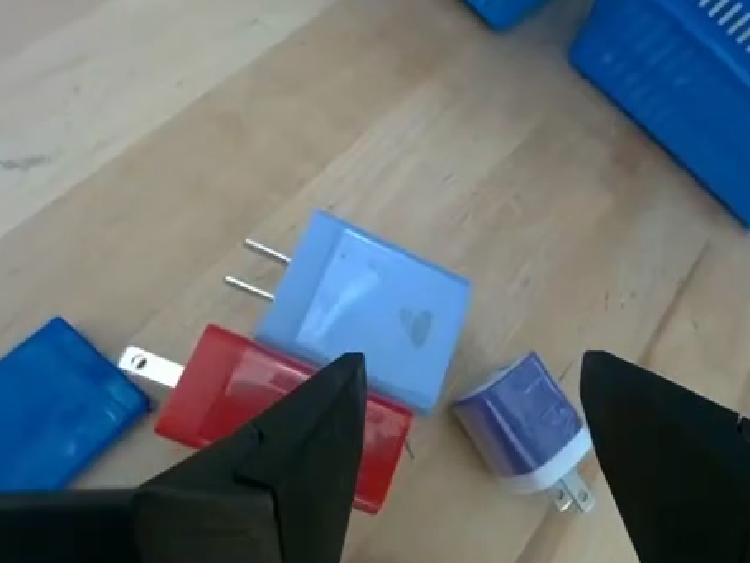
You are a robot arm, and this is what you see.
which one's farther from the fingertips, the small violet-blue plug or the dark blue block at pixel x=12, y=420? the dark blue block
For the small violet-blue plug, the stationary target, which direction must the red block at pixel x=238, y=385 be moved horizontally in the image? right
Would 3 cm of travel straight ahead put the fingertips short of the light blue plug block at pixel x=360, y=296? yes
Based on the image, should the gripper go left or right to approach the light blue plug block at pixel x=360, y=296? left
